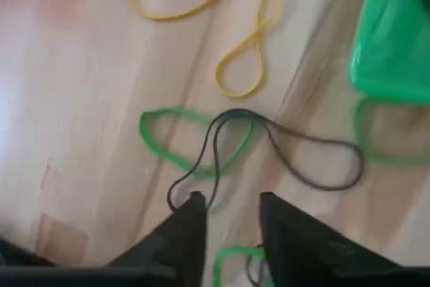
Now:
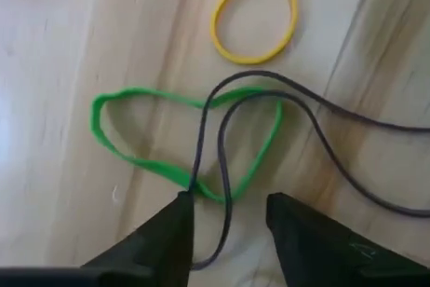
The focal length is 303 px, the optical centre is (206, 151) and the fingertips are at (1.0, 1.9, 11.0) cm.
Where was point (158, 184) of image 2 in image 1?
[174, 168]
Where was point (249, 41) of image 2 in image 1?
[235, 83]
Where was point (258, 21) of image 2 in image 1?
[241, 73]
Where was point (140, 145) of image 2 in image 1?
[164, 143]
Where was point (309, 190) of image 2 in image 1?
[265, 173]
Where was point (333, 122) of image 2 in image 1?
[280, 135]
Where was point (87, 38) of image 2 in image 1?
[138, 76]
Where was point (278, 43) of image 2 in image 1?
[252, 86]
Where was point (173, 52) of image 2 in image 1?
[191, 84]
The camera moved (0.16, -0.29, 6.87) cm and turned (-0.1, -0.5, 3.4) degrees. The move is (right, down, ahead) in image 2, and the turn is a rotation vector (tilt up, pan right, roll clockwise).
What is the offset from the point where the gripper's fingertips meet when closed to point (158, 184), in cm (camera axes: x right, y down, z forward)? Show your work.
Same point in image 1: (174, 168)
Lens distortion: small
Without the rotation = (174, 168) rotated by (0.1, 0.5, -3.4) degrees = (178, 169)
Disparity in x = 178 - 158 = 20 px
Pixels from centre = 178 - 206 = -28 px
Depth = (focal length · move right - pixels from centre · move ahead) / disparity = (303 · 0.16 - (-28) · 6.87) / 20 = (48.48 - (-192.36)) / 20 = 240.84 / 20 = 12.0 cm
Right of the camera = (x - centre x) · depth / focal length = (158 - 206) · 12.0 / 303 = -1.9 cm
Down from the camera = (y - centre y) · depth / focal length = (184 - 151) · 12.0 / 303 = 1.3 cm
From the fingertips = (right, down, depth) - fingertips = (-1.9, 1.3, 12.0) - (1.0, 1.9, 11.0) = (-2.9, -0.6, 1.0) cm
Would closing now pinch that exact spot? maybe
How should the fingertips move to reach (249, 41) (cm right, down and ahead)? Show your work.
Same point in image 1: (235, 83)
Lens distortion: small
Without the rotation = (235, 83) rotated by (0.1, 0.5, -3.4) degrees = (234, 81)
Disparity in y = 81 - 41 = 40 px
Pixels from centre = 81 - 151 = -70 px
Depth = (focal length · move down - pixels from centre · move ahead) / disparity = (303 · (-0.29) - (-70) · 6.87) / 40 = (-87.87 - (-480.9)) / 40 = 393.03 / 40 = 9.8 cm
Right of the camera = (x - centre x) · depth / focal length = (249 - 206) · 9.8 / 303 = 1.4 cm
Down from the camera = (y - centre y) · depth / focal length = (41 - 151) · 9.8 / 303 = -3.6 cm
From the fingertips = (right, down, depth) - fingertips = (1.4, -3.6, 9.8) - (1.0, 1.9, 11.0) = (0.4, -5.5, -1.2) cm
Would closing now pinch that exact spot? no
